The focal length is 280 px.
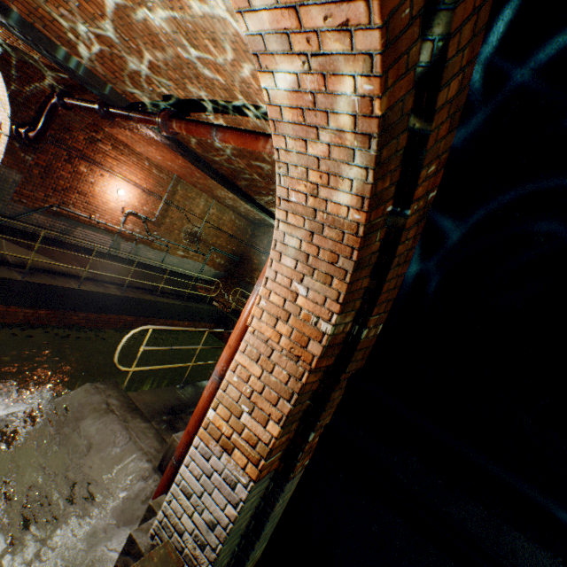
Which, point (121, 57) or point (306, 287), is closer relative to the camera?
point (306, 287)

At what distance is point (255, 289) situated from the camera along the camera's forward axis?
2867 mm

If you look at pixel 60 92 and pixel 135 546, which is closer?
pixel 135 546

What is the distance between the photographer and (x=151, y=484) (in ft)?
10.3

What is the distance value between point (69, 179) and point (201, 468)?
9773mm

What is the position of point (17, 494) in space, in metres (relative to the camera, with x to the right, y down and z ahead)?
(-2.57, 2.04, 2.74)

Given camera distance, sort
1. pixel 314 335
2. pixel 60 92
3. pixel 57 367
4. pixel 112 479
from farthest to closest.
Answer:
pixel 57 367 > pixel 60 92 > pixel 112 479 > pixel 314 335

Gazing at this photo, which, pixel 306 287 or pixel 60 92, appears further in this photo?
pixel 60 92

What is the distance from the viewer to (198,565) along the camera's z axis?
2234mm

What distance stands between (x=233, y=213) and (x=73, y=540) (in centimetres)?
1326

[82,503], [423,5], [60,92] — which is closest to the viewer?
[423,5]

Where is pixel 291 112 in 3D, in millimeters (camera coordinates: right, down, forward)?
(46, -936, 1556)

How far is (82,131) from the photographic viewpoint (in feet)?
27.6

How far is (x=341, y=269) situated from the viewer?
1.90m

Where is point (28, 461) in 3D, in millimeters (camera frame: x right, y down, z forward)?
(-2746, 1915, 3057)

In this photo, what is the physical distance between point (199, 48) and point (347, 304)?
3.21 m

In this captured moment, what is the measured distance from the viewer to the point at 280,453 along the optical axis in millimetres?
2340

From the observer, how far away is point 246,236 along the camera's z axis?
15.9m

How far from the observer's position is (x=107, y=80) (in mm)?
4426

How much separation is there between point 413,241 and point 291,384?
1.40m

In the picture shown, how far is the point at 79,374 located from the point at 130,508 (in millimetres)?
7866

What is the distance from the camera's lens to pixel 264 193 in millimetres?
7500

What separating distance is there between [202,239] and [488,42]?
1316 centimetres
